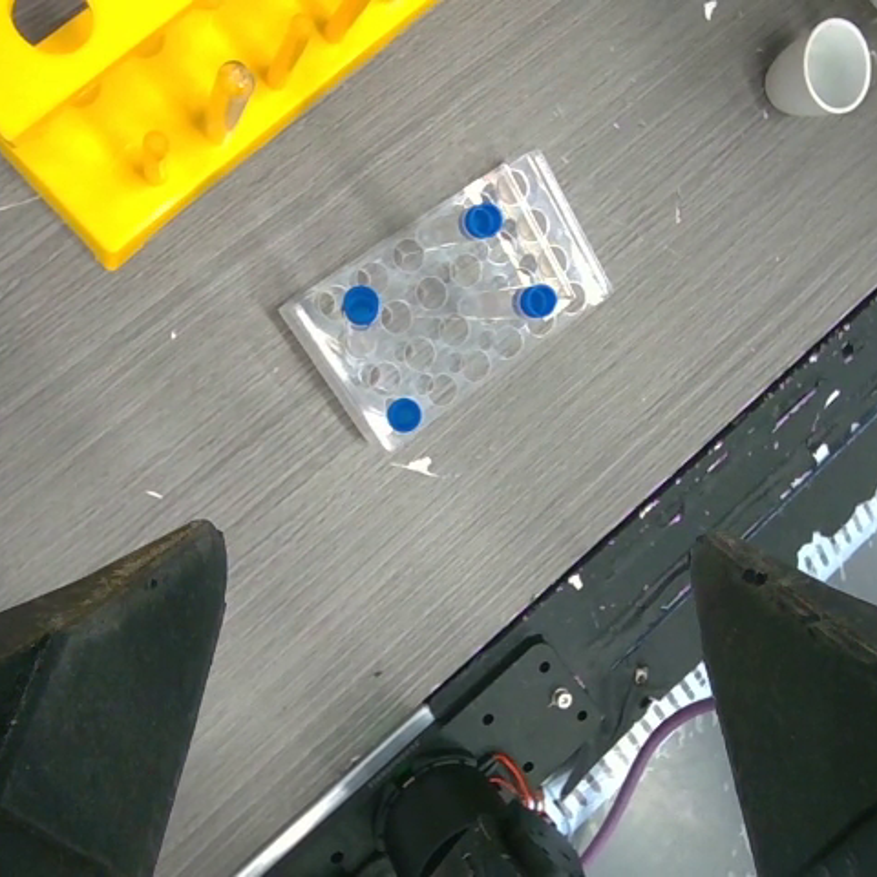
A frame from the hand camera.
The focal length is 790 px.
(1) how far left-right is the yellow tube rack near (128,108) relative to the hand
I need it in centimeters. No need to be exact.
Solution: Left by 13 centimeters.
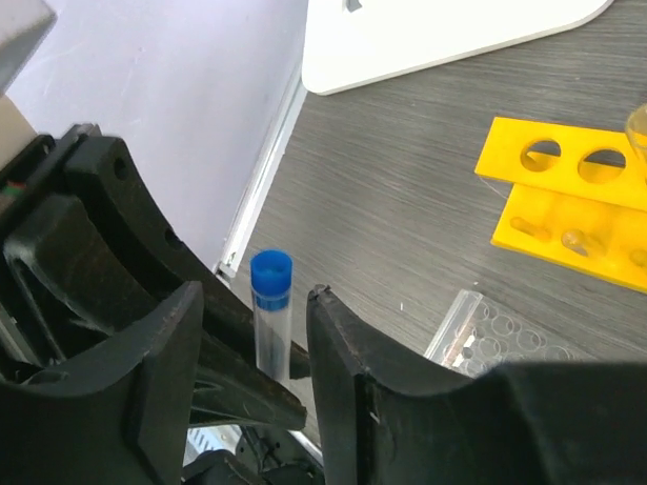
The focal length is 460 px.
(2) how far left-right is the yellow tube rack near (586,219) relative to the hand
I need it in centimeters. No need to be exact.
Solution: Right by 23 centimeters.
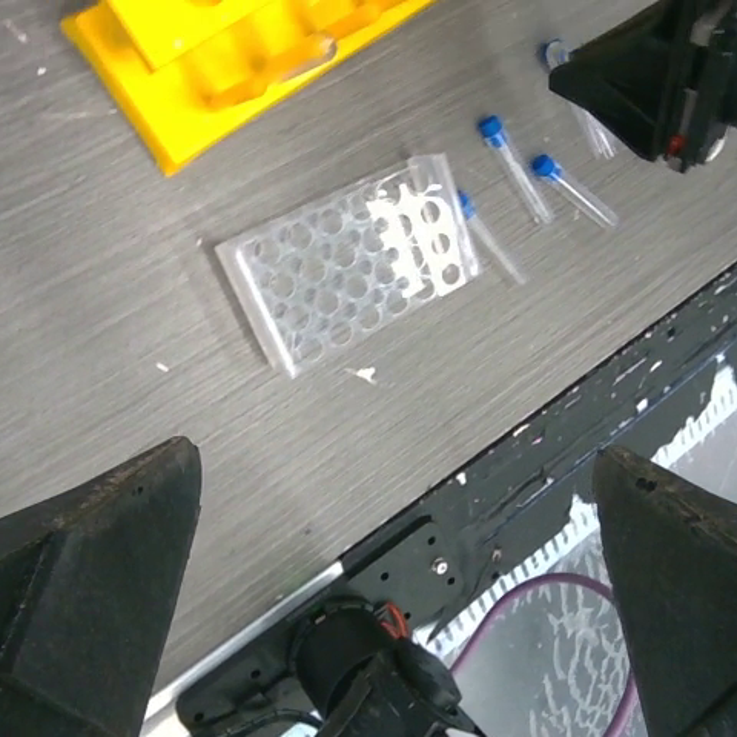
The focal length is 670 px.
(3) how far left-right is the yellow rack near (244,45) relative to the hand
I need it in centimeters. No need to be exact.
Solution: Left by 8 centimeters.
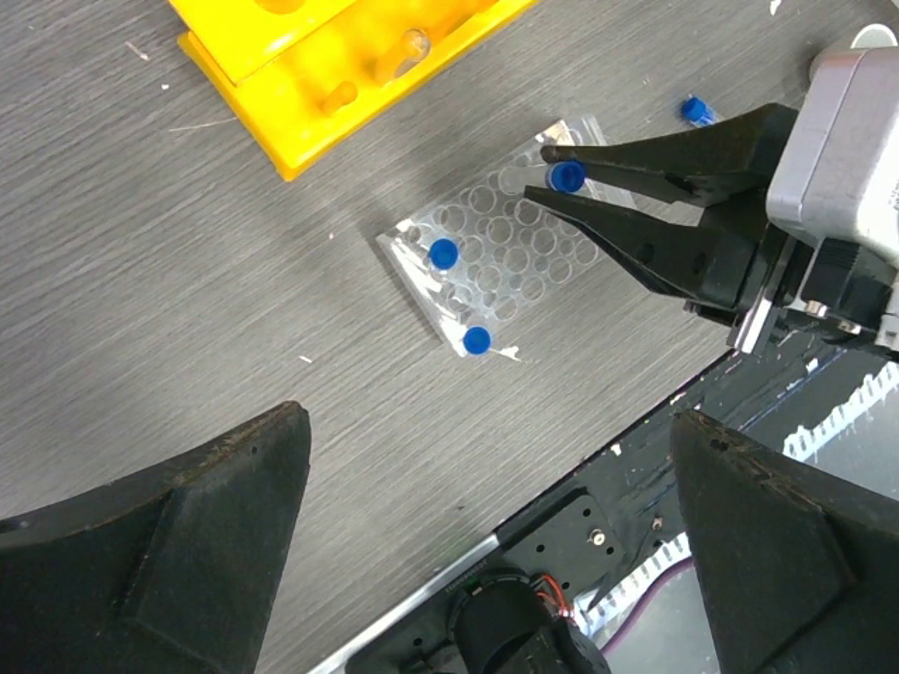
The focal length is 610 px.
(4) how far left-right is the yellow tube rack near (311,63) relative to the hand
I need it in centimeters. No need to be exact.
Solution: Left by 9 centimeters.
